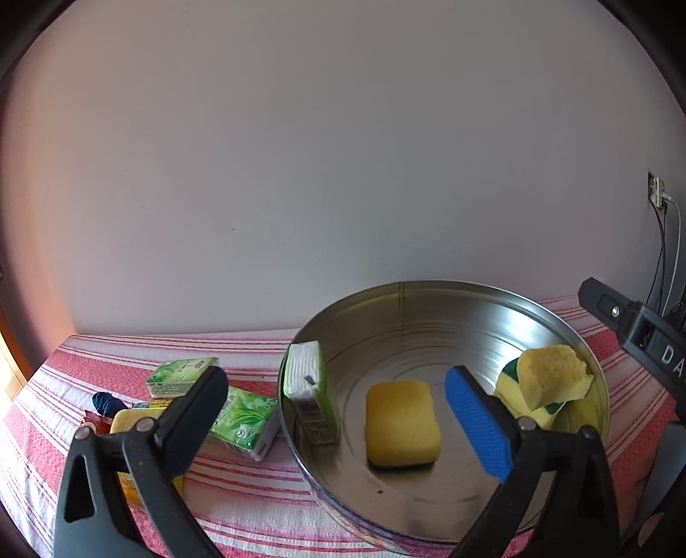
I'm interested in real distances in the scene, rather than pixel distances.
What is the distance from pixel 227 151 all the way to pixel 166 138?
0.300ft

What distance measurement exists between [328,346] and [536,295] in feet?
1.13

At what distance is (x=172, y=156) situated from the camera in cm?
24.1

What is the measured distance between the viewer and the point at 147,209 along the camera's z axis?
0.877ft

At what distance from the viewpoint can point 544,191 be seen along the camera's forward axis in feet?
0.86

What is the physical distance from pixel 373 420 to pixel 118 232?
0.40 metres

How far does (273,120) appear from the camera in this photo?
23.2 cm

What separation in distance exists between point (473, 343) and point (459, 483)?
0.559ft

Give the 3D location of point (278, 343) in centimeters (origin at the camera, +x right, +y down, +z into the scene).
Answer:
(-7.0, 6.0, 30.9)

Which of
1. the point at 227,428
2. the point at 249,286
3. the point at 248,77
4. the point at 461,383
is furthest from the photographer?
the point at 249,286

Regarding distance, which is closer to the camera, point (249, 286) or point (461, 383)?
point (461, 383)

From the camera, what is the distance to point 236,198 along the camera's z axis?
0.27 m

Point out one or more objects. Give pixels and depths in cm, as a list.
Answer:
- green tissue pack (310,393): 15.0 cm
- round metal pan (429,301): 29.0 cm
- yellow sponge (402,423): 15.8 cm
- plain pale wall (343,172): 26.1 cm

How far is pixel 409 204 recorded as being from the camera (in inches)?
10.90

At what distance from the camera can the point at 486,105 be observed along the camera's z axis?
216mm

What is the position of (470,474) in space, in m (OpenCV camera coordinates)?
(0.097, 0.130, 0.138)

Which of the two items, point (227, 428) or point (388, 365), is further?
point (388, 365)

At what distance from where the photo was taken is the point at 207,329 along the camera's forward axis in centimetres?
34.4
